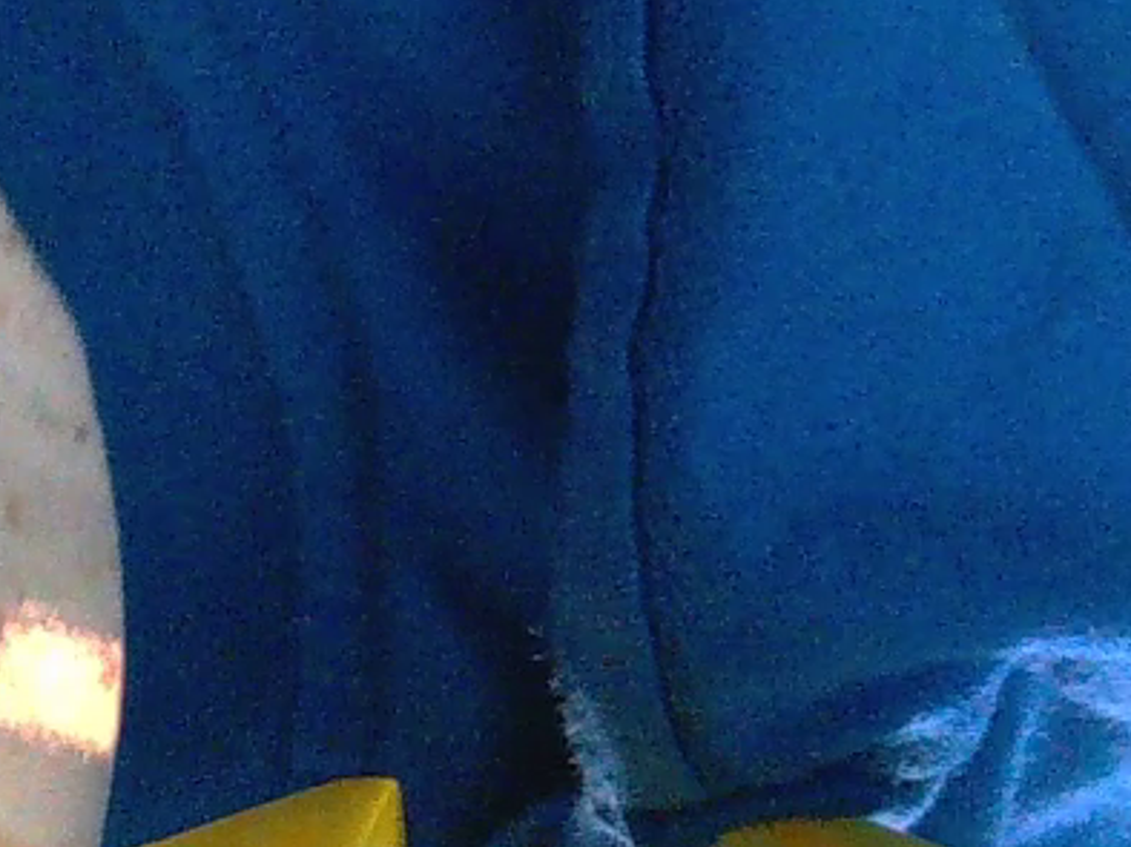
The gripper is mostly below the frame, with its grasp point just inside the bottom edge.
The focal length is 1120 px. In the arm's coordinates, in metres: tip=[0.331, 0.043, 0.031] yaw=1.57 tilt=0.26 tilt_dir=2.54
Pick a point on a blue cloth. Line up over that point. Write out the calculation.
Blue cloth: at (736, 328)
Spot straight below the gripper: (527, 747)
Error right in the image ≈ 0.015 m
Error up in the image ≈ 0.042 m
Image right, in the arm's axes = (cos(yaw), sin(yaw)) = (cos(1.57), sin(1.57)) = (0.001, 1.000)
Image up, in the arm's axes = (-sin(yaw), cos(yaw)) = (-1.000, 0.001)
Move = error right × image right + error up × image up = 0.015 × (0.001, 1.000) + 0.042 × (-1.000, 0.001) = (-0.042, 0.015) m
Goal = tip + move = (0.331, 0.043) + (-0.042, 0.015) = (0.289, 0.058) m
Length of the move = √((-0.042)² + 0.015²) = 0.045 m
Lined up to begin with (within 0.02 m)? 0.045 ≥ 0.02, so no
